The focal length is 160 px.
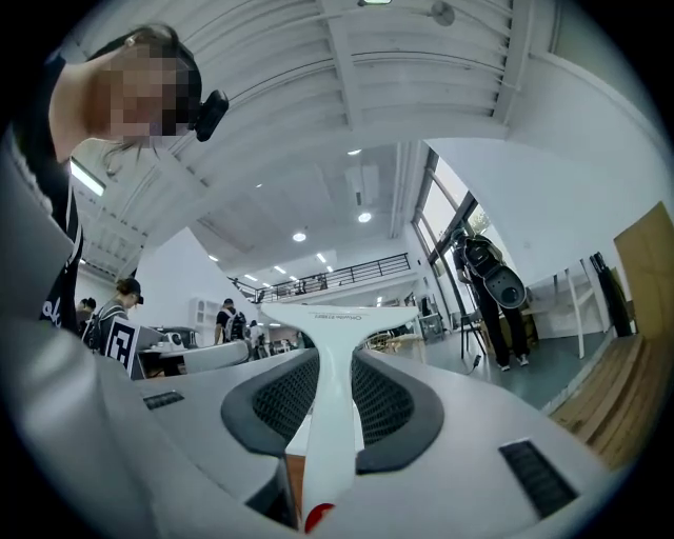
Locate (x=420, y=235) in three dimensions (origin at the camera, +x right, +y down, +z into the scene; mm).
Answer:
(3241, -1247, 5702)

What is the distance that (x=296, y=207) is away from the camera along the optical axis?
229.23 inches

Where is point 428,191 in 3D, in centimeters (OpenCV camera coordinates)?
(279.4, -235.8, 422.9)

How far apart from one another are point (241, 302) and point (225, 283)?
848mm

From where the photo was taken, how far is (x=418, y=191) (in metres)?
4.590

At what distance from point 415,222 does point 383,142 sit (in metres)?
5.365

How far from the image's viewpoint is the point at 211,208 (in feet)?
5.232

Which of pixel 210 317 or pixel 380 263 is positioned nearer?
pixel 210 317

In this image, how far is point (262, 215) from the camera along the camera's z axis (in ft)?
19.047

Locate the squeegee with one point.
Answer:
[337,337]

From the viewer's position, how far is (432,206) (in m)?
4.276

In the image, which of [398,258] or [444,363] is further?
[398,258]

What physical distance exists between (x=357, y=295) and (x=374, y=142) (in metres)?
6.227

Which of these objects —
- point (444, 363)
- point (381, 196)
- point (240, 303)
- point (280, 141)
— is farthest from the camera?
point (381, 196)

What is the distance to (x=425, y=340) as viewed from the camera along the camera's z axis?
447.8 cm

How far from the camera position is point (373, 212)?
6376 mm

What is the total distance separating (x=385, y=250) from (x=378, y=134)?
6.206 meters

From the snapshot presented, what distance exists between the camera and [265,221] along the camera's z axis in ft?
20.207
